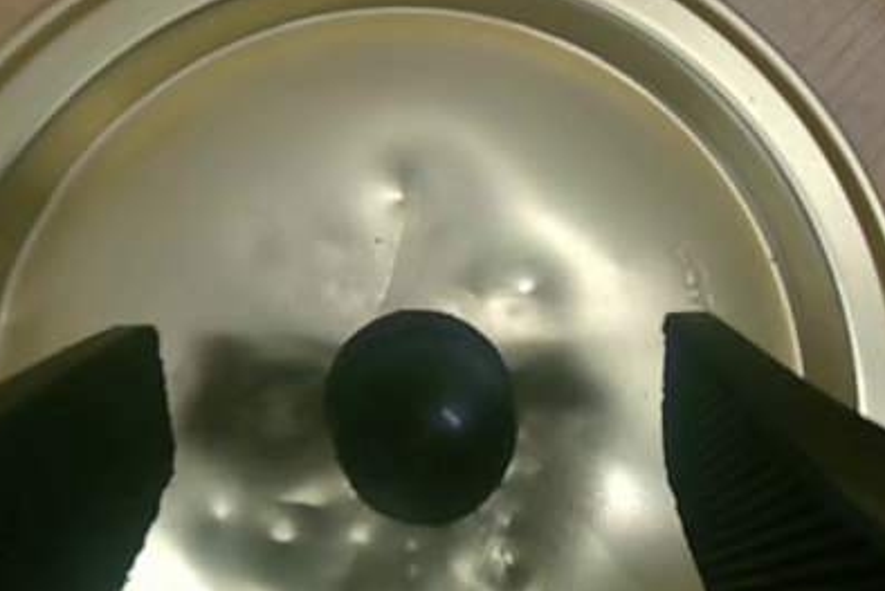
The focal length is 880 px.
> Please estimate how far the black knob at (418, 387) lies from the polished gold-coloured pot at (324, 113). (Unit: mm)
Roughly 52 mm in a straight line.
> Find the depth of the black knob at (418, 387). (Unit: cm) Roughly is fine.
Approximately 11 cm.
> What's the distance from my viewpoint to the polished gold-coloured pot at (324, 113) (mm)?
Roughly 140 mm.
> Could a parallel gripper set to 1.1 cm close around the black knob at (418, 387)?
nope
